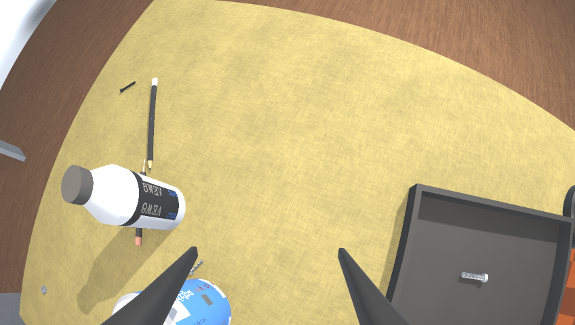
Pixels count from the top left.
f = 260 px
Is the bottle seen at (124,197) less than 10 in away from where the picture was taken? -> yep
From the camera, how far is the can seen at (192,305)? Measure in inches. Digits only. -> 7.5
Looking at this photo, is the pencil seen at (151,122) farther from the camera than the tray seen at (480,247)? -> yep
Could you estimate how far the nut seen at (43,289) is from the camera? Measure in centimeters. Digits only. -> 28.3
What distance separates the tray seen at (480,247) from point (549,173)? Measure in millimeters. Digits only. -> 155
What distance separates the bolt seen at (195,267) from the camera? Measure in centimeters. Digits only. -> 26.2
